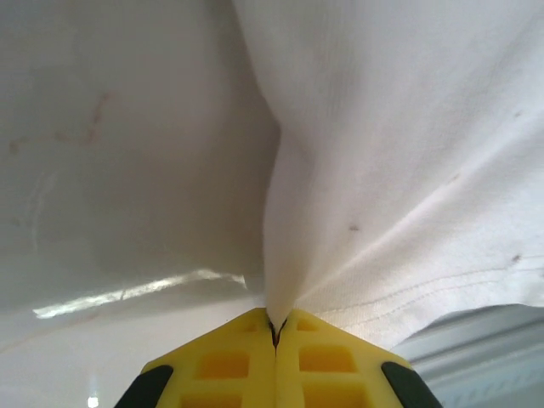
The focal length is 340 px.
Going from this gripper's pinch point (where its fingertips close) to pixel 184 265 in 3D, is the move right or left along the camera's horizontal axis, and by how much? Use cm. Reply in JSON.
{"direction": "left", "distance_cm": 2.5}

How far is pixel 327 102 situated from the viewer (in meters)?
0.07

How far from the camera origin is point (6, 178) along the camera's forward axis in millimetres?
63

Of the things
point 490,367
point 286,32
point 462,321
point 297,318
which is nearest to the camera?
point 286,32

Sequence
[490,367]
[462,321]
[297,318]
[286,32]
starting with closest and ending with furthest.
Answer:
1. [286,32]
2. [297,318]
3. [462,321]
4. [490,367]

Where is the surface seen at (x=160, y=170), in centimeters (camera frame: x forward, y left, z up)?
(7.0, 2.4, 0.7)

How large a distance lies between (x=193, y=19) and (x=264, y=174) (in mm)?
35

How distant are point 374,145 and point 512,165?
5.1cm

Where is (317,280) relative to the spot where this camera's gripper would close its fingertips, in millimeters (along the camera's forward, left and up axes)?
(14, -13, 10)

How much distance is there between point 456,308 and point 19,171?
0.510 ft

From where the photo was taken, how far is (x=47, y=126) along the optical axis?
0.06 metres

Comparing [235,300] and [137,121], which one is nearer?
[137,121]

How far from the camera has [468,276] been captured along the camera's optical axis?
0.424 feet

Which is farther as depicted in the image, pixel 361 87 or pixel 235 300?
pixel 235 300

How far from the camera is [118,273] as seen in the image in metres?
0.08

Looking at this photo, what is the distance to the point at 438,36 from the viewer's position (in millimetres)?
72

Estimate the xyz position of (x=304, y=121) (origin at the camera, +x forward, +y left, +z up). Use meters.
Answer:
(0.074, -0.007, 0.018)

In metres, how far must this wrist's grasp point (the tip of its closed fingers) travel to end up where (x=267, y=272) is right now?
0.02

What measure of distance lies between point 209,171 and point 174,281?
36mm

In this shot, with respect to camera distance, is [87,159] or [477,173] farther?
[477,173]

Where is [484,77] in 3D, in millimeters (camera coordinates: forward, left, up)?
(81, -52, 31)

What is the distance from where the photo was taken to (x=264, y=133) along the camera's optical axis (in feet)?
0.23

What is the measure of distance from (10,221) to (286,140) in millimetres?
60

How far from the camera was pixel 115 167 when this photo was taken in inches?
2.64

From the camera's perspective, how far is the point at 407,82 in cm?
7.7

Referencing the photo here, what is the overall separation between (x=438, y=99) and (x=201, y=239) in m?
0.07

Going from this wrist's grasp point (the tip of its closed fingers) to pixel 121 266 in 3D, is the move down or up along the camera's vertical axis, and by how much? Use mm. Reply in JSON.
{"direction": "up", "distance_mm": 19}
